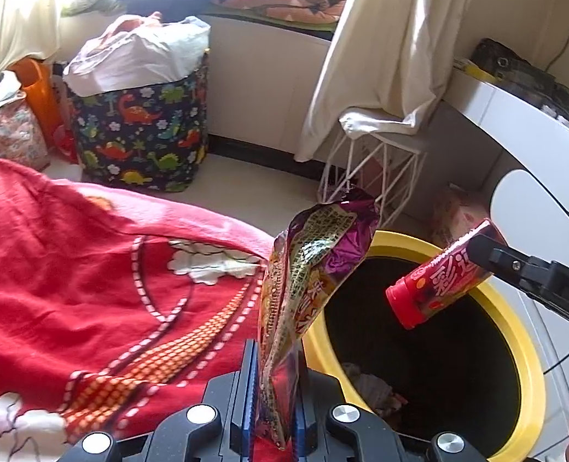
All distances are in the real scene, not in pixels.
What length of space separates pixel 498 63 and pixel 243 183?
1174 millimetres

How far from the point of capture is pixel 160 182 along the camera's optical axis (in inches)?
46.17

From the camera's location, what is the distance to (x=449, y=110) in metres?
1.215

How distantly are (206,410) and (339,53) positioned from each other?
4.048 feet

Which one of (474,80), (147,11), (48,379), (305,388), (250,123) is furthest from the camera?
(250,123)

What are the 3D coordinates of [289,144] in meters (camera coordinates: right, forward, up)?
(0.025, 1.495, 0.395)

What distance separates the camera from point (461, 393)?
34.3 cm

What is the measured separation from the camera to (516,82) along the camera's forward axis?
37.07 inches

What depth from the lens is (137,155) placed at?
107.3cm

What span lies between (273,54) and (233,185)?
1.884ft

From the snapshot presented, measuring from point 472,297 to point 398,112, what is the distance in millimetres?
992

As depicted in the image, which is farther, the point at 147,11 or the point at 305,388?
the point at 147,11

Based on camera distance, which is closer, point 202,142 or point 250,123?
point 202,142

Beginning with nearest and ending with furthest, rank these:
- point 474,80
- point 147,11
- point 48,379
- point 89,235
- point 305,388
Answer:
1. point 305,388
2. point 48,379
3. point 89,235
4. point 474,80
5. point 147,11

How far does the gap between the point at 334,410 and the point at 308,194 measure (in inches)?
54.99

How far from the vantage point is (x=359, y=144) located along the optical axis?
1230mm

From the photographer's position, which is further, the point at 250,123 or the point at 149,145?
the point at 250,123

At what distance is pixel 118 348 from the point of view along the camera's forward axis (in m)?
0.197

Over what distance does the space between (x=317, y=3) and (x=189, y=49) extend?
0.565 m

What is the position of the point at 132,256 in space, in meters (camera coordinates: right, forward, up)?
(-0.124, 0.255, -0.018)

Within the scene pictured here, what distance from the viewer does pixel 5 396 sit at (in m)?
0.138

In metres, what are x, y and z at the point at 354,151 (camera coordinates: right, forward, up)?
(0.269, 1.252, 0.307)

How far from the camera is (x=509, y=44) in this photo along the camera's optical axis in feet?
3.479
